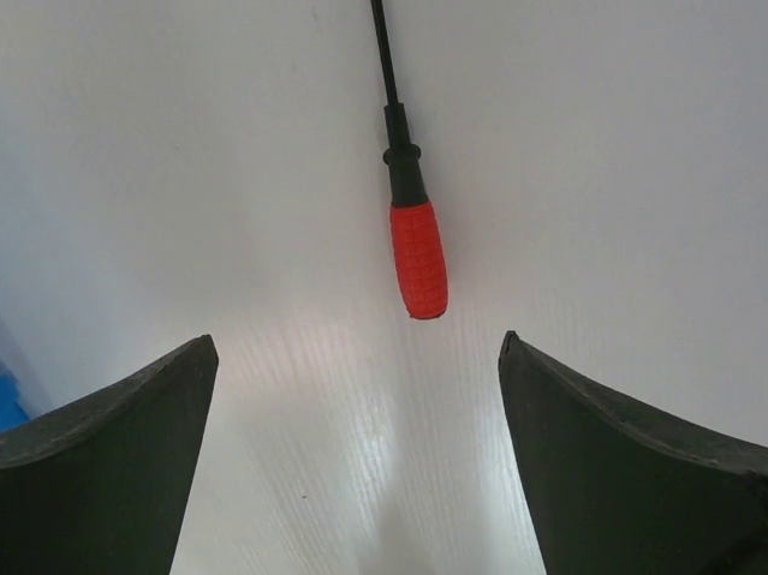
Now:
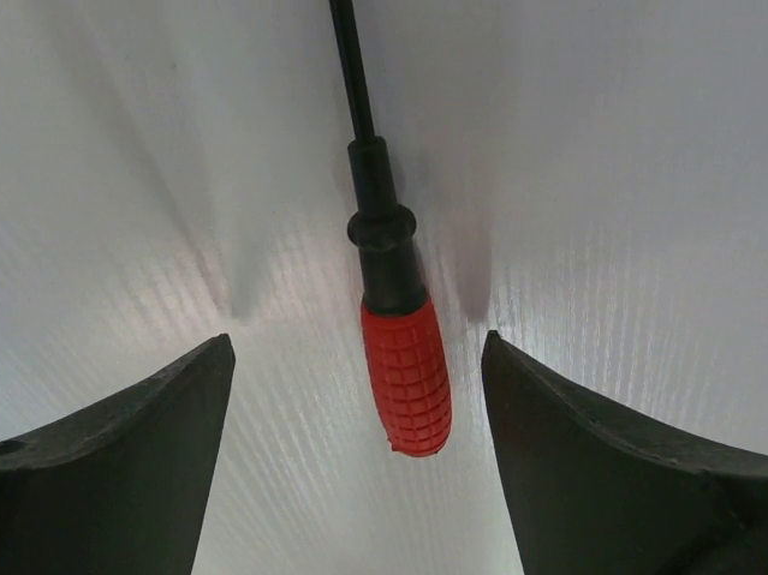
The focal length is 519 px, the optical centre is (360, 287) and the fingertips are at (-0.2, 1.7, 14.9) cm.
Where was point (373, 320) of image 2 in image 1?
[397, 211]
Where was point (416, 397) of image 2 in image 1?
[424, 265]
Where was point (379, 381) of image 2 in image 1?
[400, 253]
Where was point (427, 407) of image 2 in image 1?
[430, 273]
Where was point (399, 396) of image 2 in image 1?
[413, 263]
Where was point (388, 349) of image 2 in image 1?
[407, 229]
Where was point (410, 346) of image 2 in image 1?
[420, 226]
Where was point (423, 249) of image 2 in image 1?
[426, 174]
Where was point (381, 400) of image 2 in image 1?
[400, 267]
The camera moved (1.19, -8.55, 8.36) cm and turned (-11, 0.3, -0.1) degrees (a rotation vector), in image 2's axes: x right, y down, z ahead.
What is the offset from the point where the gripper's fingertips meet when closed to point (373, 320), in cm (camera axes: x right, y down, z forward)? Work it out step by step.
Match in image 1: (397, 211)
Lens distortion: small
Corrected for the turn = (397, 211) rotated by (11, -0.3, 0.1) degrees = (396, 105)
Disparity in y = 105 - 320 = -215 px
Pixels from centre = 105 - 287 = -182 px
Depth = (focal length * move down - pixels from centre * move ahead) / disparity = (519 * (-8.55) - (-182) * 8.36) / (-215) = (-4437.45 - (-1521.52)) / (-215) = -2915.93 / (-215) = 13.6 cm
Right of the camera = (x - centre x) * depth / focal length = (373 - 360) * 13.6 / 519 = 0.3 cm
Down from the camera = (y - centre y) * depth / focal length = (320 - 287) * 13.6 / 519 = 0.9 cm
Offset = (right, down, depth) - fingertips = (0.3, 0.9, 13.6) - (-0.2, 1.7, 14.9) = (0.5, -0.8, -1.3) cm
Between the fingers? maybe
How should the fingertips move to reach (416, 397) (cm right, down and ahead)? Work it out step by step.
Match in image 1: (424, 265)
Lens distortion: small
Corrected for the turn = (424, 265) rotated by (11, -0.3, 0.1) degrees = (423, 163)
Disparity in y = 163 - 397 = -234 px
Pixels from centre = 163 - 287 = -124 px
Depth = (focal length * move down - pixels from centre * move ahead) / disparity = (519 * (-8.55) - (-124) * 8.36) / (-234) = (-4437.45 - (-1036.64)) / (-234) = -3400.81 / (-234) = 14.5 cm
Right of the camera = (x - centre x) * depth / focal length = (416 - 360) * 14.5 / 519 = 1.6 cm
Down from the camera = (y - centre y) * depth / focal length = (397 - 287) * 14.5 / 519 = 3.1 cm
Offset = (right, down, depth) - fingertips = (1.6, 3.1, 14.5) - (-0.2, 1.7, 14.9) = (1.8, 1.4, -0.4) cm
Between the fingers? yes
